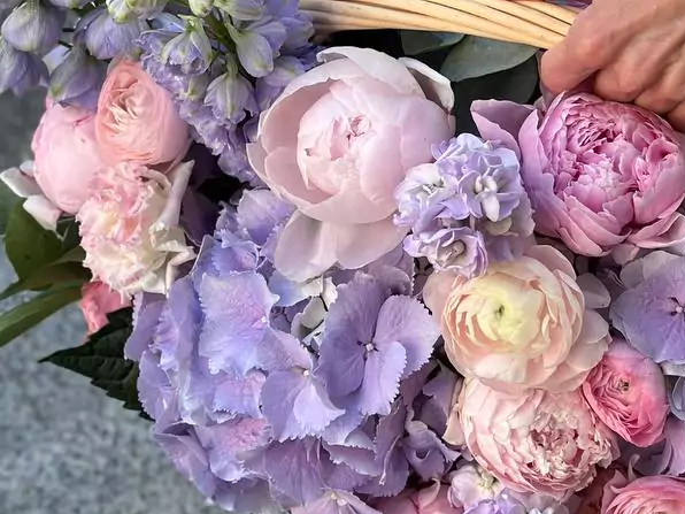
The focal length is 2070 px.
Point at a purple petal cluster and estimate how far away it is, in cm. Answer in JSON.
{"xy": [292, 380], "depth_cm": 90.5}
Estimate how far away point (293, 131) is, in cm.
90.4
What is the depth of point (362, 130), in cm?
88.7
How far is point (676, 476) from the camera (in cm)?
93.0
